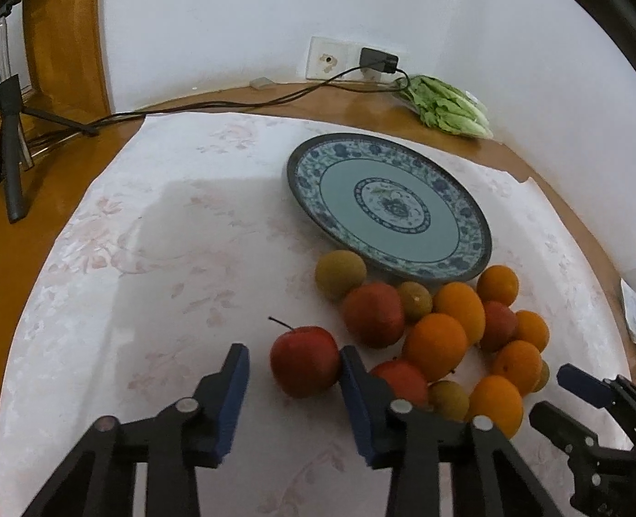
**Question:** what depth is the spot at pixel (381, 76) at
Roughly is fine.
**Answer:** 0.52 m.

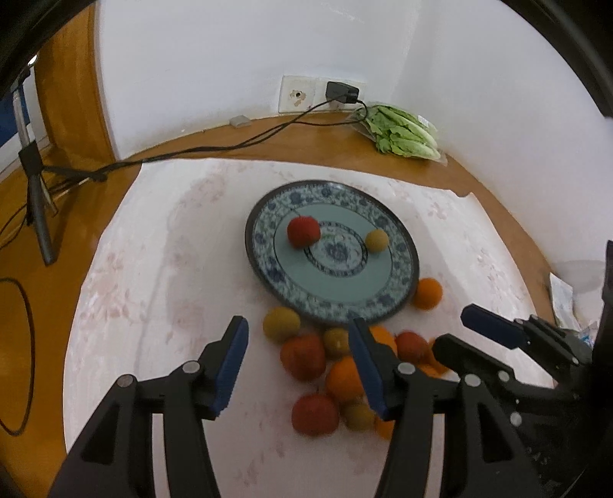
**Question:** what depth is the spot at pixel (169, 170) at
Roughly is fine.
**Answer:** 0.27 m.

